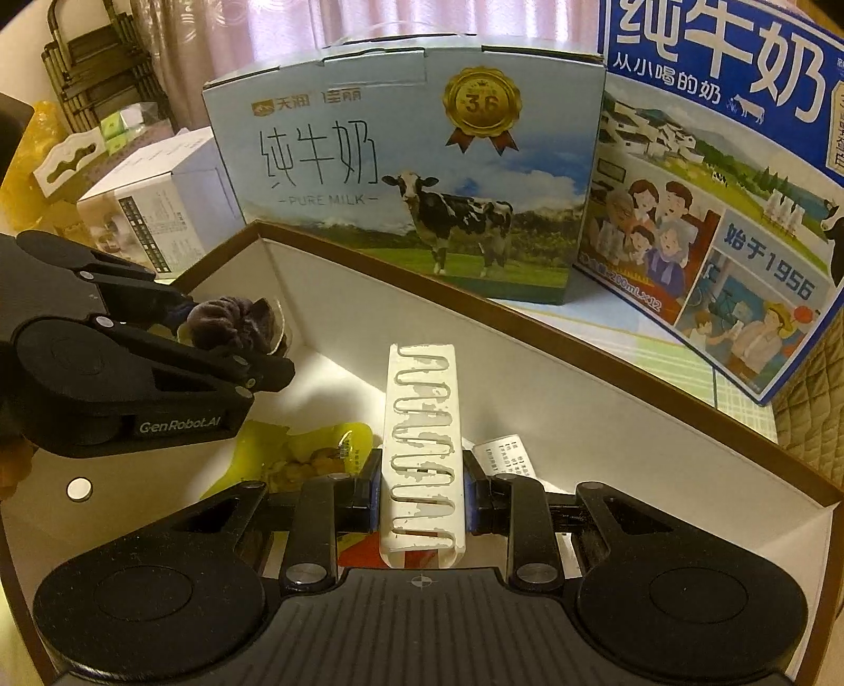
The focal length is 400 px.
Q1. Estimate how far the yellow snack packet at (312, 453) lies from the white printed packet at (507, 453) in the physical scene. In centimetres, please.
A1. Somewhere around 11.4 cm.

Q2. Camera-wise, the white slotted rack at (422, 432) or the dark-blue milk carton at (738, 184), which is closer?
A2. It's the white slotted rack.

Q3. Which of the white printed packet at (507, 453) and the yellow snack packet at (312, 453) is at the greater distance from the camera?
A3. The farther one is the yellow snack packet.

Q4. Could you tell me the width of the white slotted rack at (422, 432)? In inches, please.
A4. My estimate is 1.0 in.

